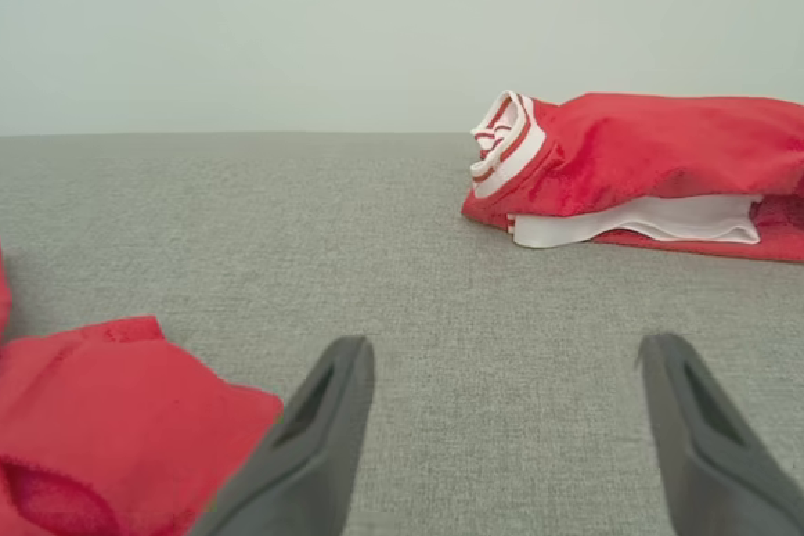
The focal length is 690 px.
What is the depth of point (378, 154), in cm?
42.1
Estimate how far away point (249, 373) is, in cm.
26.2
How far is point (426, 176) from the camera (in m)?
0.394
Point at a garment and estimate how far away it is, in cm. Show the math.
Position in the image: (597, 154)
Edge pixels: (675, 248), (685, 98)
Size in pixels = √((685 - 675)² + (248 - 98)²) = 150 px
Real size ≈ 7.4 cm
Depth = focal length · real size / size in pixels = 690 · 7.4 / 150 = 34.0 cm
